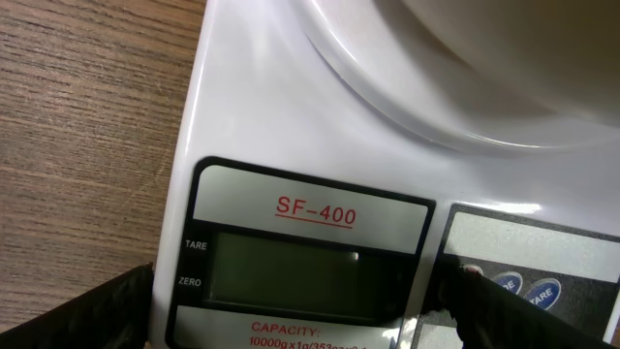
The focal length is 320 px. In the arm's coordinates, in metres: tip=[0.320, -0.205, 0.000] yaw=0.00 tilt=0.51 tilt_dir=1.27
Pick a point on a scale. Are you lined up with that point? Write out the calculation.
Scale: at (327, 194)
Spot straight below the gripper: (307, 286)
Offset right in the picture ≈ 0.004 m
Offset up in the picture ≈ 0.028 m
Picture right, in the arm's axes = (cos(yaw), sin(yaw)) = (cos(0.00), sin(0.00)) = (1.000, 0.000)
Picture up, in the arm's axes = (-sin(yaw), cos(yaw)) = (0.000, 1.000)
Move = offset right × picture right + offset up × picture up = 0.004 × (1.000, 0.000) + 0.028 × (0.000, 1.000) = (0.004, 0.028) m
Target = tip + move = (0.320, -0.205) + (0.004, 0.028) = (0.324, -0.177) m
Length of the move = √(0.004² + 0.028²) = 0.028 m
Lined up (within 0.02 m)? 0.028 ≥ 0.02, so no
